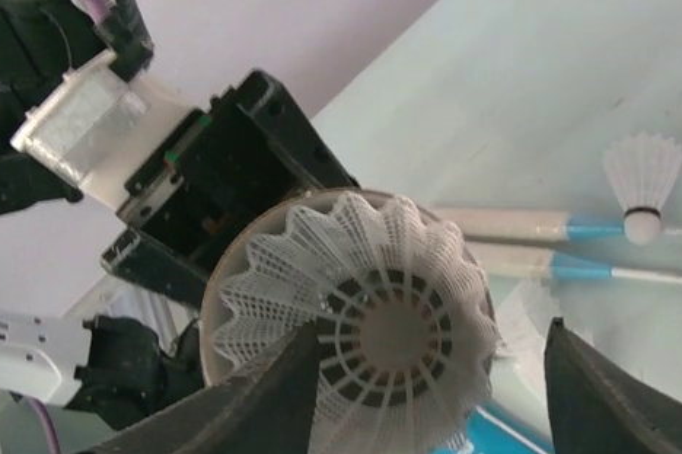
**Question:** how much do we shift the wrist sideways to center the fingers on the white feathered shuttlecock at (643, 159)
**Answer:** 0.157 m right.

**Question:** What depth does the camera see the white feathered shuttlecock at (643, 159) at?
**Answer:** 0.470 m.

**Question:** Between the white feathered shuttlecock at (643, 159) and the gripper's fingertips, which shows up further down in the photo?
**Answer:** The gripper's fingertips.

